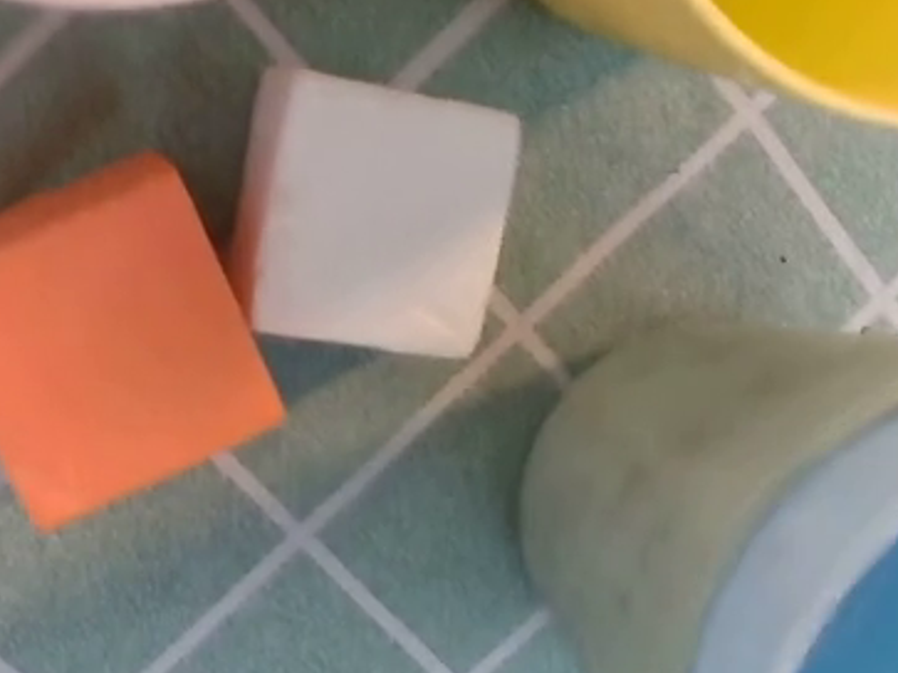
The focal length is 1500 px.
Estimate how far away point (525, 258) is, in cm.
23.5
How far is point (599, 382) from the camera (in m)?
0.233
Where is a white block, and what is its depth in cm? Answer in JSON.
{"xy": [374, 211], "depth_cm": 20.0}
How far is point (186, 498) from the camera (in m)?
0.234
